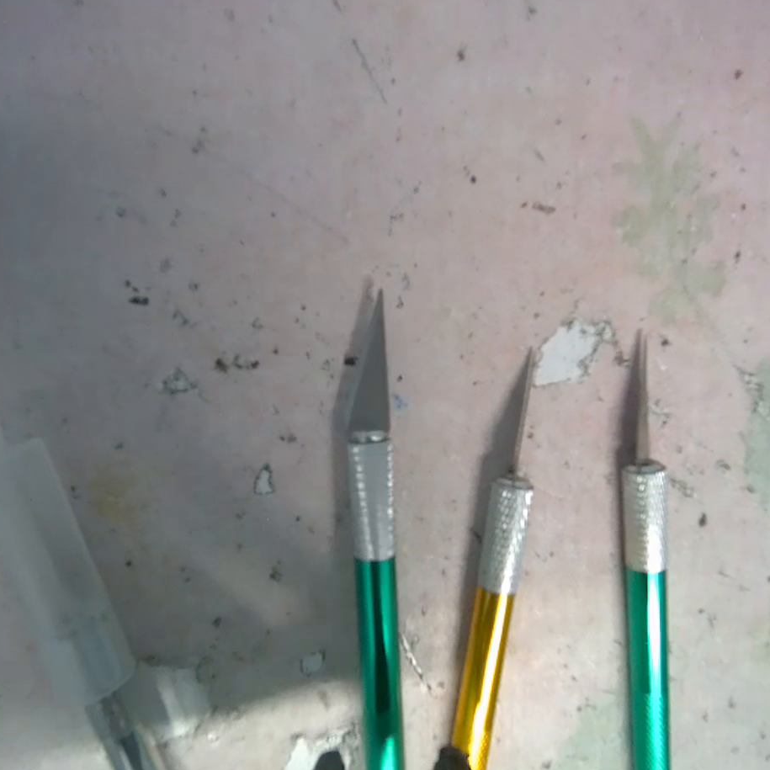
What gripper opening do I need for the translucent whitish plastic cap at (x=39, y=541) in millimetres?

About 12 mm across.

Compute the real length of the translucent whitish plastic cap at (x=39, y=541). (Unit: millimetres)

About 43 mm, I think.

